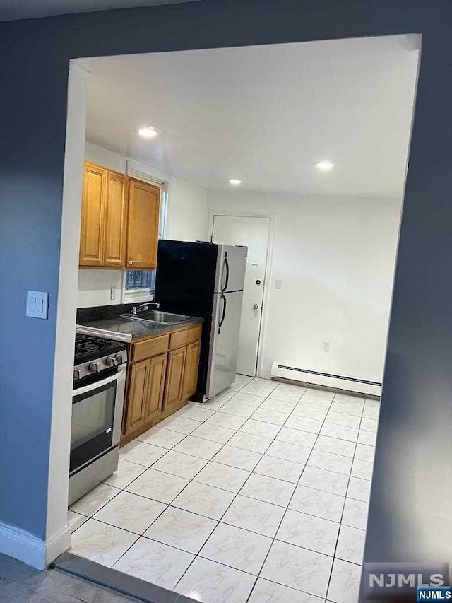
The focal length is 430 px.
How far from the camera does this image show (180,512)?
8.21 ft

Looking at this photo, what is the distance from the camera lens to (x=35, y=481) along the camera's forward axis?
6.57 feet

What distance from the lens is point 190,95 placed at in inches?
86.0

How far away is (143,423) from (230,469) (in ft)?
2.61

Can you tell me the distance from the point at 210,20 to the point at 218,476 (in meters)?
2.62

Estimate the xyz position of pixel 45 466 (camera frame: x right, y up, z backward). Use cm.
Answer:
(-83, -76, -198)

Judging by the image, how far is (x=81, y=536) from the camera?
7.28 feet

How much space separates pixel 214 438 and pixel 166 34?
2860mm

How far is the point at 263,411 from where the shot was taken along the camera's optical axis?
429 centimetres

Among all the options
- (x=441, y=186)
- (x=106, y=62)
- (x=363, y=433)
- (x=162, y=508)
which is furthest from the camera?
(x=363, y=433)

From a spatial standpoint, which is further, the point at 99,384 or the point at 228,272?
the point at 228,272

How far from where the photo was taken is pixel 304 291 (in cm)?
518

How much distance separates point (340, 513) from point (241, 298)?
2.62 metres

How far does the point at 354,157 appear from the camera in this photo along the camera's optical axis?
317 cm

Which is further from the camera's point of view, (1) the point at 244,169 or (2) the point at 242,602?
(1) the point at 244,169

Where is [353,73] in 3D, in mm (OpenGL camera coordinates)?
(522, 935, -1760)

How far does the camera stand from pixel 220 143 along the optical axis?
3100mm

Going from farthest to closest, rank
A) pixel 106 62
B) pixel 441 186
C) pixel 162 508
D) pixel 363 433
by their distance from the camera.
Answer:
1. pixel 363 433
2. pixel 162 508
3. pixel 106 62
4. pixel 441 186

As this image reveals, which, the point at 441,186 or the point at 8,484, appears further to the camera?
the point at 8,484

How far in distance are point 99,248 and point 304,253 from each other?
2.67 metres

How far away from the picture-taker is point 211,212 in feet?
18.1

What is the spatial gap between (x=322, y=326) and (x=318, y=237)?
1065 mm

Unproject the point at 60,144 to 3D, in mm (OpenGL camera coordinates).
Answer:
(-719, 681, -1864)
